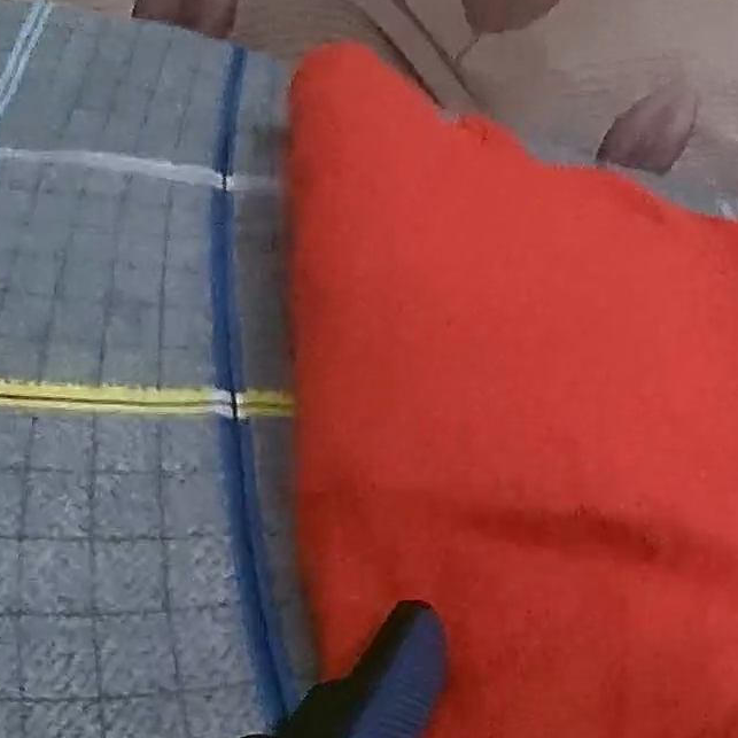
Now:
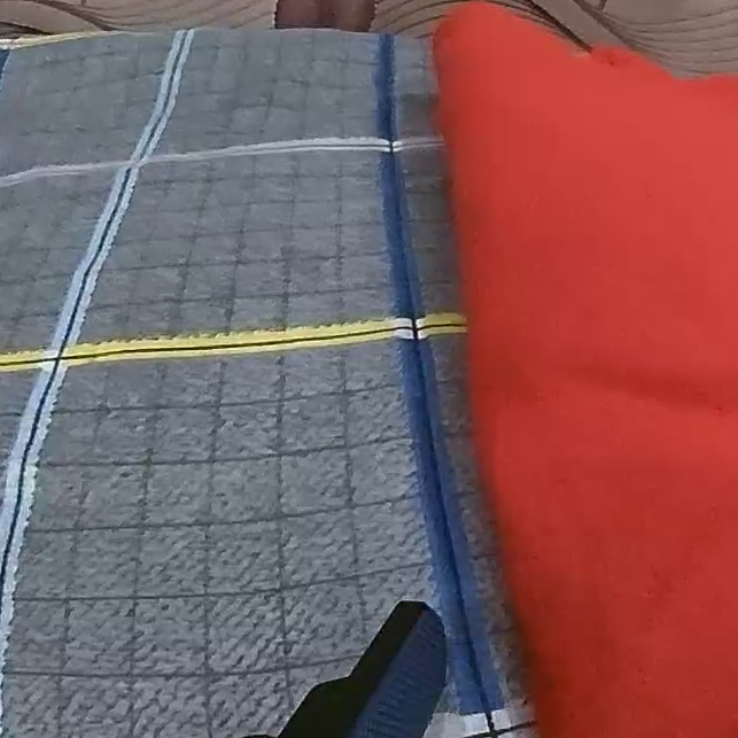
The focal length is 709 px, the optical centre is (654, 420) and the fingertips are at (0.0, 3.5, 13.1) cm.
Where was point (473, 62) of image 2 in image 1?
[336, 108]
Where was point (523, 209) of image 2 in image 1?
[372, 288]
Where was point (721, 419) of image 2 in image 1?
[560, 551]
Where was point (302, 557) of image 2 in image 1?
[120, 664]
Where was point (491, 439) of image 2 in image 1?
[322, 546]
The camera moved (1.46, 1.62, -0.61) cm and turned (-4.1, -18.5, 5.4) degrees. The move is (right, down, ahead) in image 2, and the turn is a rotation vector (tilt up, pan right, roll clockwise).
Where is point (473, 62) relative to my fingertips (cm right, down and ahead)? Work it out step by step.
Match in image 1: (336, 108)
Lens distortion: too large to triangulate
Depth by eye ≈ 20.3 cm
Right of the camera ≈ -5.8 cm
Down from the camera ≈ -11.6 cm
Offset = (right, down, depth) - fingertips = (-5.8, -11.6, 20.3) - (0.0, 3.5, 13.1) = (-5.8, -15.1, 7.2) cm
If I closed now, would that point be between the fingertips? no
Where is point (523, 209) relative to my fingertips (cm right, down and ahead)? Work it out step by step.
Match in image 1: (372, 288)
Lens distortion: too large to triangulate
Depth by eye ≈ 16.4 cm
Right of the camera ≈ -3.1 cm
Down from the camera ≈ -5.1 cm
Offset = (right, down, depth) - fingertips = (-3.1, -5.1, 16.4) - (0.0, 3.5, 13.1) = (-3.1, -8.6, 3.3) cm
If I closed now, would that point be between the fingertips? no
